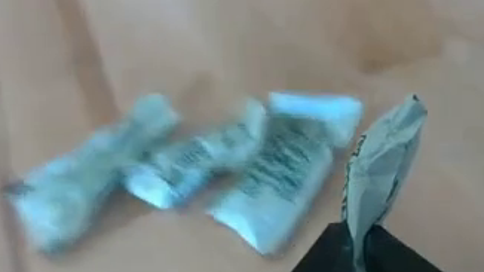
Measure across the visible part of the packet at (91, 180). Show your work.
True size ≈ 5.8 cm
Edges: (24, 225), (174, 127)
Size in the image = √((174 - 24)² + (225 - 127)²) = 179 px
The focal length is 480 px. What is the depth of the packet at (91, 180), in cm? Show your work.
Distance = focal length × true size / size in the image = 480 × 5.8 / 179 = 15.6 cm
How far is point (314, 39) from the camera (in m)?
0.20
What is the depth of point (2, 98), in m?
0.20
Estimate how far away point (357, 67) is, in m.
0.18
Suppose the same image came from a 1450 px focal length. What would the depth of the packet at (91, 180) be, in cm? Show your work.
Distance = focal length × true size / size in the image = 1450 × 5.8 / 179 = 47.0 cm
